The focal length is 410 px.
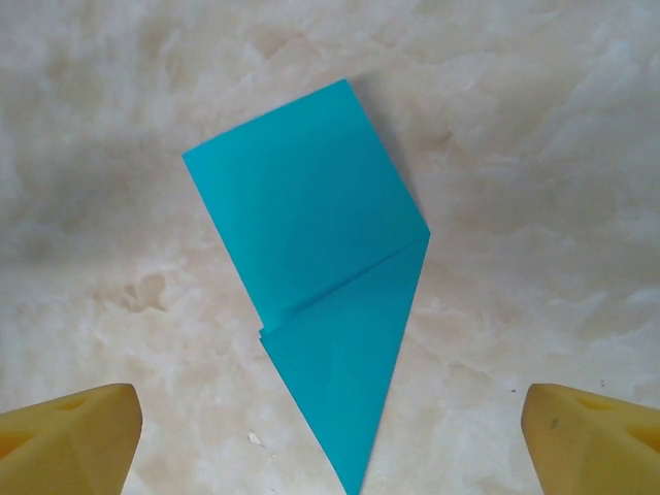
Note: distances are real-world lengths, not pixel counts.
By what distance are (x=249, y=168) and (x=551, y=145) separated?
0.148m

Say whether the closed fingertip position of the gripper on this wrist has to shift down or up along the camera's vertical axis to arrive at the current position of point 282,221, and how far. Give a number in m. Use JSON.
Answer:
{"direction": "up", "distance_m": 0.051}

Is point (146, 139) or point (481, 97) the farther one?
point (146, 139)

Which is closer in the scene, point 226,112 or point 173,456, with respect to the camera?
point 173,456

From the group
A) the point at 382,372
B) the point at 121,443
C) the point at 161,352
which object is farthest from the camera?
the point at 161,352

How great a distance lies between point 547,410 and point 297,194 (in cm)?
15.2

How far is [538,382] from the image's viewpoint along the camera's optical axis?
0.177 meters

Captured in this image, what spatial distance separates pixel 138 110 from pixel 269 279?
8.74 inches

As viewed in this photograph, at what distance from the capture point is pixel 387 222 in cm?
20.9

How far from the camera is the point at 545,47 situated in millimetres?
201

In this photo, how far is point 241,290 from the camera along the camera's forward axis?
25.1 cm

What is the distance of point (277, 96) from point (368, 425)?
20.8 centimetres

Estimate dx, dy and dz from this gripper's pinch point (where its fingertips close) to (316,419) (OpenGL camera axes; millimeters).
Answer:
(-7, -45, -100)

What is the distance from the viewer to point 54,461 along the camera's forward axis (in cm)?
6.6

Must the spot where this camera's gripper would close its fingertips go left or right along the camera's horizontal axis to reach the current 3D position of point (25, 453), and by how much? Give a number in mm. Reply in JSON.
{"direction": "left", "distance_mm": 48}

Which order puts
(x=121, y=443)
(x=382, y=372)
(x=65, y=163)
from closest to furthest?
(x=121, y=443)
(x=382, y=372)
(x=65, y=163)

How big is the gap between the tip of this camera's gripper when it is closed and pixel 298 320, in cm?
10.2

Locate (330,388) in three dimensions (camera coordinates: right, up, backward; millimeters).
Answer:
(0, -66, -195)

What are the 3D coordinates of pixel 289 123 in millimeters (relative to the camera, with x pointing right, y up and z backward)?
(-22, 68, -214)

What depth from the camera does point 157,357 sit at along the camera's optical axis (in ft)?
0.883

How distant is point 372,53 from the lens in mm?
243

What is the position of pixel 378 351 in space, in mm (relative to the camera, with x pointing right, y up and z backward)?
(24, -49, -200)

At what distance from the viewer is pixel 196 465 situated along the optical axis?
0.240 m

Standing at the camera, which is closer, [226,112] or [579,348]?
[579,348]

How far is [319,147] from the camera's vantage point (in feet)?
0.699

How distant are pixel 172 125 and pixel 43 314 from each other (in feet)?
0.621
